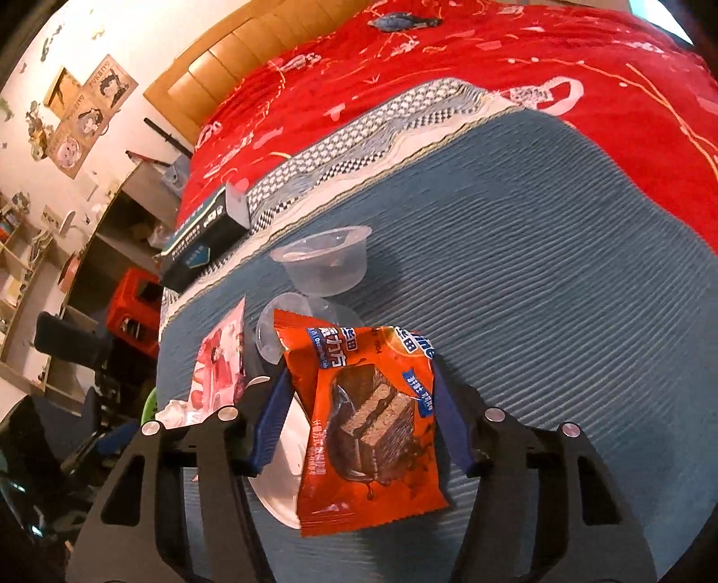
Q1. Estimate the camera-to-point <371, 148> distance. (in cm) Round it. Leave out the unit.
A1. 30

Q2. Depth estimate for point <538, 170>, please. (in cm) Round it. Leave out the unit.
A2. 17

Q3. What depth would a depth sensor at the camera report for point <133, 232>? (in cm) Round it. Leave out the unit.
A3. 129

